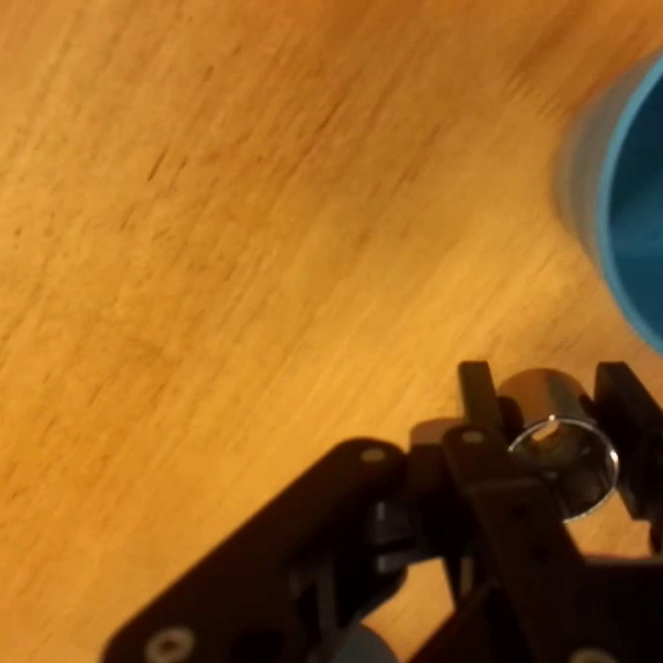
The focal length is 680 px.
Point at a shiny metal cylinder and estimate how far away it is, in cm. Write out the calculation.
Position in the image: (563, 447)
Edge pixels: (521, 372), (592, 510)
Size in pixels = √((592 - 521)² + (510 - 372)²) = 155 px
Actual size ≈ 3.7 cm
Distance = focal length × actual size / size in pixels = 680 × 3.7 / 155 = 16.2 cm
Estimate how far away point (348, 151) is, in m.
0.204
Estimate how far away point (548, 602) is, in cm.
7.7
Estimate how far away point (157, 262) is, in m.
0.211
